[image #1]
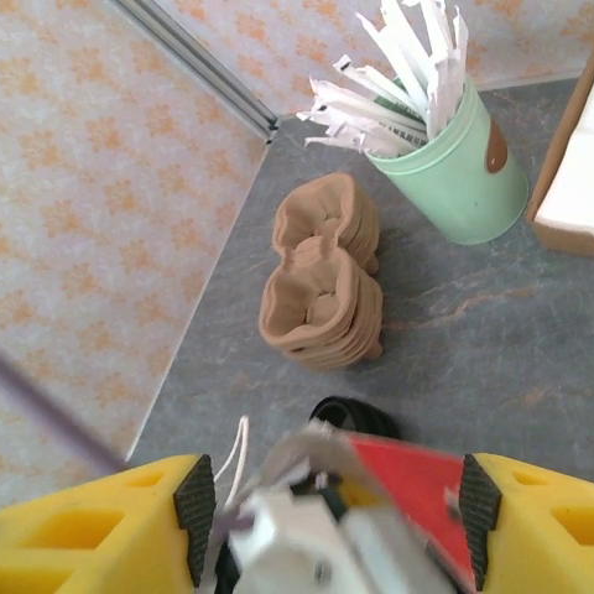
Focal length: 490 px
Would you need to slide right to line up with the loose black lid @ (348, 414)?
Yes.

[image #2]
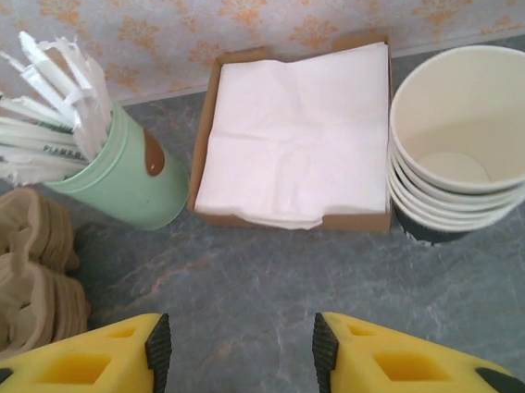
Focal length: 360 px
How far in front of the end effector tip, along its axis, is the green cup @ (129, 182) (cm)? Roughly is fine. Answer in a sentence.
Counting only the direction the gripper points, the green cup @ (129, 182) is ahead of the jaw tips by 27 cm.

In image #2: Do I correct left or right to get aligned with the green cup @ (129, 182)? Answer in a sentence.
Compared with the jaws, the green cup @ (129, 182) is off to the left.

